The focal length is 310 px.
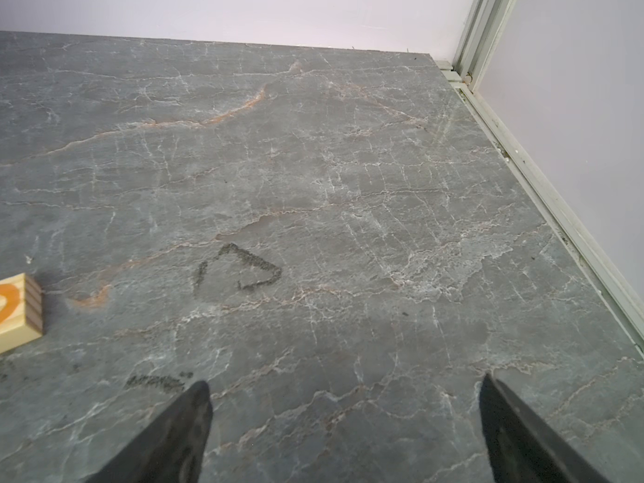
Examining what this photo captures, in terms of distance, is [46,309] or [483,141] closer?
[46,309]

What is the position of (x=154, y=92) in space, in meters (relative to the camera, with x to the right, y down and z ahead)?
(-0.153, -0.129, 0.295)

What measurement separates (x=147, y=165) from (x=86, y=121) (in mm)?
77

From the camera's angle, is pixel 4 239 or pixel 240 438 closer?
pixel 240 438

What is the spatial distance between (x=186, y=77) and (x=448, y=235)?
0.937 feet

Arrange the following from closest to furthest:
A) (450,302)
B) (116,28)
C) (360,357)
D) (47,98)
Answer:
(360,357) < (450,302) < (47,98) < (116,28)

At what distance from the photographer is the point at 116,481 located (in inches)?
2.74

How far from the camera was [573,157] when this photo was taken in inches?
11.62

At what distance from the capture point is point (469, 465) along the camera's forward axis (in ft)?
0.466

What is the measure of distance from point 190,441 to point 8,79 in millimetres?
360

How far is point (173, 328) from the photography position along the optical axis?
170mm

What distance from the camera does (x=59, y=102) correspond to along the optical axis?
27.4 centimetres

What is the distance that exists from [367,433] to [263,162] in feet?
0.608

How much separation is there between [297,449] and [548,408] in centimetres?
12.7

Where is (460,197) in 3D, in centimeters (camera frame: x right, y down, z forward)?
(11.0, -3.3, 24.0)

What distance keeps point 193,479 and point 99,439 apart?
0.075 meters

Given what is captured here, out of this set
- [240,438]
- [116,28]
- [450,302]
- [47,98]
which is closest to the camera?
[240,438]

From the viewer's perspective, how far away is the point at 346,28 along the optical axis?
0.357 meters

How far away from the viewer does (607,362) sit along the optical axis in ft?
0.561

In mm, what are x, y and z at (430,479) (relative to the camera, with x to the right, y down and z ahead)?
(48, 96, 139)

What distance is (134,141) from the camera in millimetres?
253

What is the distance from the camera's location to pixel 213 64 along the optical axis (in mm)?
335

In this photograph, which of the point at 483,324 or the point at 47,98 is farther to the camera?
the point at 47,98
